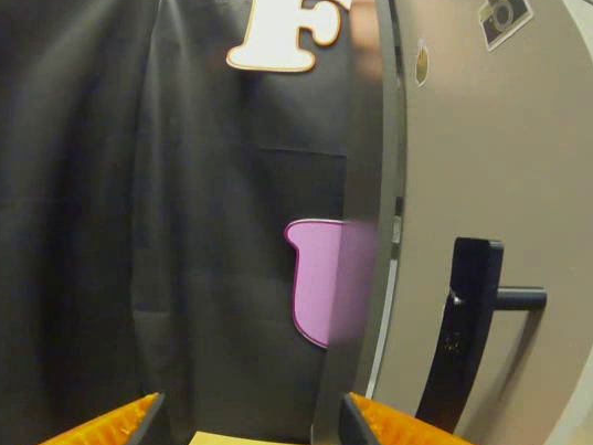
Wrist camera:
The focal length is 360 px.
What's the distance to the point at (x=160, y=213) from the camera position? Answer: The camera is 0.632 m from the point at (x=160, y=213).
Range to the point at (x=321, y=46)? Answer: Its depth is about 0.643 m.
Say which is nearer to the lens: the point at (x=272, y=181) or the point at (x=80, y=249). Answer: the point at (x=80, y=249)
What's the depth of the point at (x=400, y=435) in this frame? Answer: 0.097 m.
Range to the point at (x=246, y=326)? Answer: It's 0.692 m away.
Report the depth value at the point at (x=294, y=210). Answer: It's 0.680 m away.
